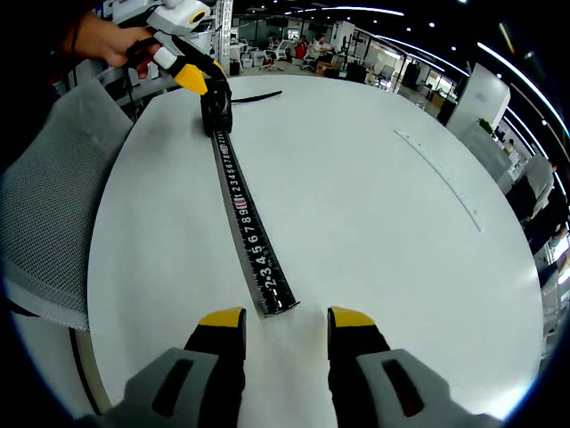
> Need the closer of the spot at pixel (309, 182) and the spot at pixel (164, 335) to the camera.
the spot at pixel (164, 335)
> Tell me the distance from the viewpoint to the extended blade located at (242, 215).
~15.9 cm
> Work out how far the spot at pixel (306, 172) is from the extended blade located at (242, 215).
~10.5 cm
